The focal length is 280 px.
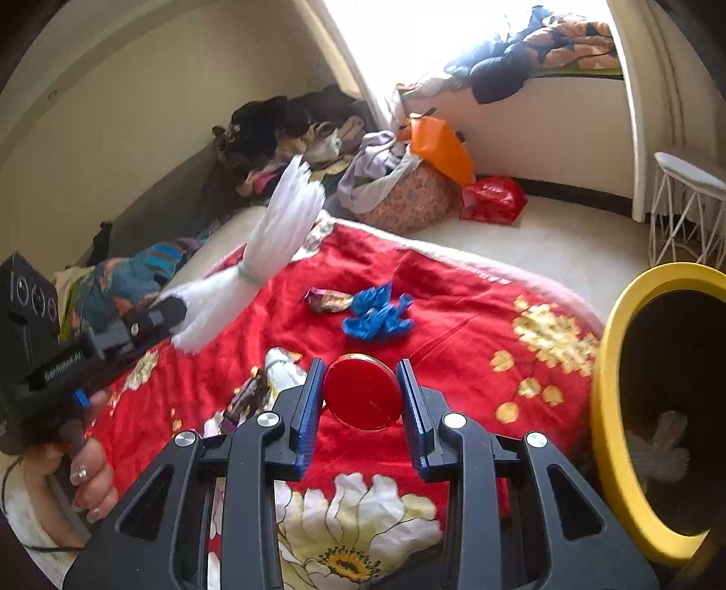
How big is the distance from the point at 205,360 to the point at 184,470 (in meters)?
0.376

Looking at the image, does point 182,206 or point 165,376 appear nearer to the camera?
point 165,376

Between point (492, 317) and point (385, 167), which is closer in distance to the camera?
point (492, 317)

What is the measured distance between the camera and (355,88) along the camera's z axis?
141.7cm

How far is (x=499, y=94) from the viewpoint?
928 mm

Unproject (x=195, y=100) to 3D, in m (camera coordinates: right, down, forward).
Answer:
(-1.410, -1.691, 1.594)

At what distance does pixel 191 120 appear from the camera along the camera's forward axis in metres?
1.654

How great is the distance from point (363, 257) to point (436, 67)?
1763 millimetres

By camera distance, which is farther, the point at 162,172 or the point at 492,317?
the point at 162,172

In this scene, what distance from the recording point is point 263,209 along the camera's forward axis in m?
1.381

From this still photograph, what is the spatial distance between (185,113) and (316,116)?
128.4cm

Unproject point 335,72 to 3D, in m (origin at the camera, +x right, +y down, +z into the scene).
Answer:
(-0.176, -1.510, 1.398)

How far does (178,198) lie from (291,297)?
6.492 ft

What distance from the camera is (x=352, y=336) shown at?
295 mm

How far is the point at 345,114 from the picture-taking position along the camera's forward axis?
5.023 ft

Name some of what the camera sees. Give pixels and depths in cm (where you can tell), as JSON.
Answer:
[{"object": "red round lid", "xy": [364, 392], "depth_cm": 10.1}, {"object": "blue glove", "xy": [379, 313], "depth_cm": 26.6}, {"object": "yellow-rimmed bin", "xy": [607, 409]}, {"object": "foil wrapper", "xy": [327, 300], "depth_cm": 34.9}]

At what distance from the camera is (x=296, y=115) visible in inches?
53.87

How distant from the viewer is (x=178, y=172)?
5.490 ft
